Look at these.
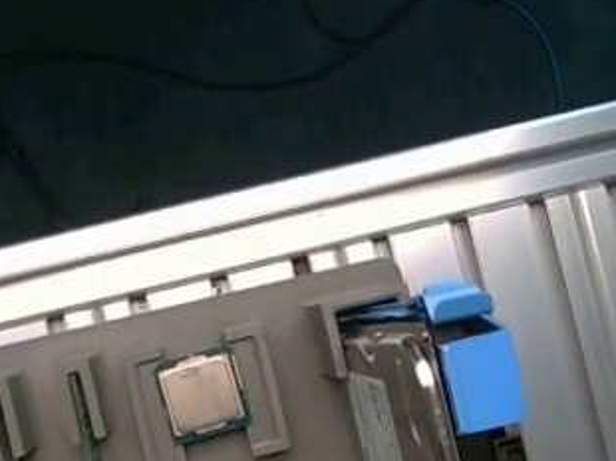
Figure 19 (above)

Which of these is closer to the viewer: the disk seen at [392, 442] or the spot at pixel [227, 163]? disk seen at [392, 442]
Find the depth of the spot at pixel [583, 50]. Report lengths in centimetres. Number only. 132.4
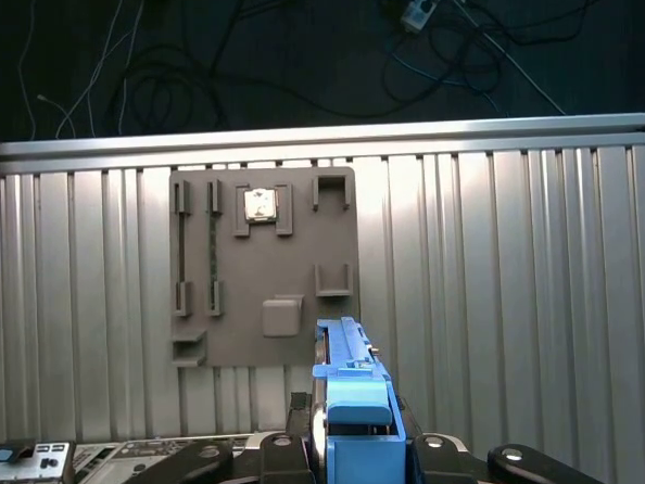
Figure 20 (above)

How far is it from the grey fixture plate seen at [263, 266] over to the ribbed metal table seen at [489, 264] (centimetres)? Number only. 25.4
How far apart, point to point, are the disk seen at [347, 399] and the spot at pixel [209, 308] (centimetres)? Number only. 36.3
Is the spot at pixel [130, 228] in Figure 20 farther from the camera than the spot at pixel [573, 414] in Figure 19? Yes
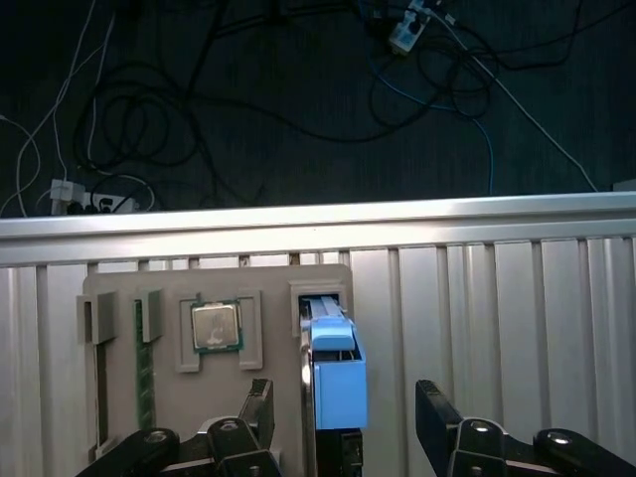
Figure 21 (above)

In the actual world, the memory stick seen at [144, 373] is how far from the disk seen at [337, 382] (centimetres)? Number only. 19.1
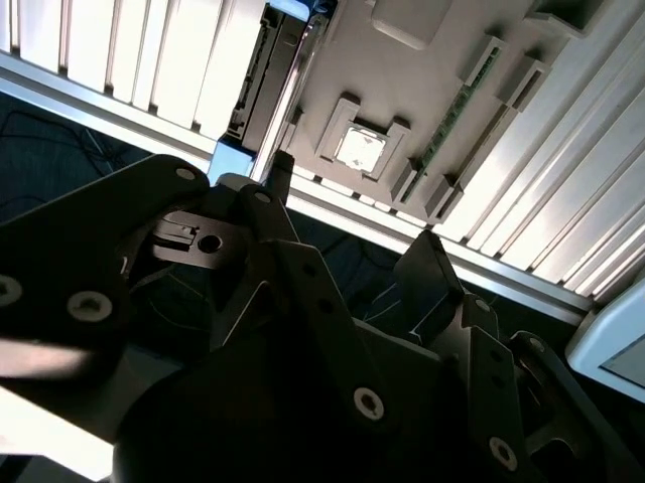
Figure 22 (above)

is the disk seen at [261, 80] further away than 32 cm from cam No
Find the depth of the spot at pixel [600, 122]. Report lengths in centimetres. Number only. 32.7
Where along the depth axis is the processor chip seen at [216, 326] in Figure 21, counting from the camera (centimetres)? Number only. 29.1
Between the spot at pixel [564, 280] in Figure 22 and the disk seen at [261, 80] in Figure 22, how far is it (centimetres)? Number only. 38.8
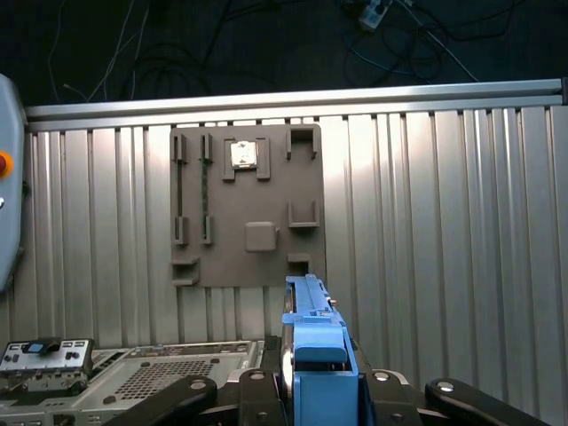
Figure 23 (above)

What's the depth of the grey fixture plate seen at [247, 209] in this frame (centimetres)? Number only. 47.6
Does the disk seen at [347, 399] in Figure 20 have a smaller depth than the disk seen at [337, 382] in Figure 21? Yes
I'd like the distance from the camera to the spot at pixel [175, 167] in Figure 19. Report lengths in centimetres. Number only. 121.1
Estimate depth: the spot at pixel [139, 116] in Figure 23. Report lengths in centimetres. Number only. 49.0
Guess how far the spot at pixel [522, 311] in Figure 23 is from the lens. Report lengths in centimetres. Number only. 47.2
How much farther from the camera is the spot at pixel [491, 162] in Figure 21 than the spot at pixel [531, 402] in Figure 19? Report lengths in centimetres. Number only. 78.9
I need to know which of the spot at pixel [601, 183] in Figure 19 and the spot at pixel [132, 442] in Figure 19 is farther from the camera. spot at pixel [601, 183] in Figure 19
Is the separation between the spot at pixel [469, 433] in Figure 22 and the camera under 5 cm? No
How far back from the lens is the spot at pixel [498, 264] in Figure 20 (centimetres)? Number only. 48.6
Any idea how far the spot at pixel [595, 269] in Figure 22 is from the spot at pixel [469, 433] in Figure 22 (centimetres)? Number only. 41.7
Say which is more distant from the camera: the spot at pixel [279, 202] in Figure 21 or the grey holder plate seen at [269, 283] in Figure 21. spot at pixel [279, 202] in Figure 21
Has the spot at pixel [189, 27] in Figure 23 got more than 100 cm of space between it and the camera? Yes
